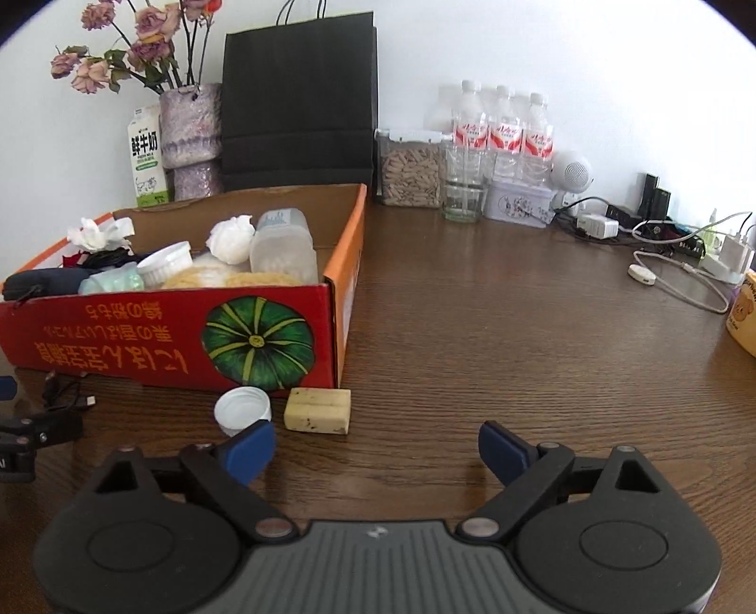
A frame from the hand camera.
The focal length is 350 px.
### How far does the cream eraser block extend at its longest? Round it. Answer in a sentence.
The maximum extent of the cream eraser block is roughly 3 centimetres.

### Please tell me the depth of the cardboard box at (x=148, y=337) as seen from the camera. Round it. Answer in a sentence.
The image puts the cardboard box at (x=148, y=337) at a depth of 16 centimetres.

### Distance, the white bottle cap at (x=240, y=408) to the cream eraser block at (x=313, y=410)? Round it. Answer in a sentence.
The segment joining the white bottle cap at (x=240, y=408) and the cream eraser block at (x=313, y=410) has a length of 4 centimetres.

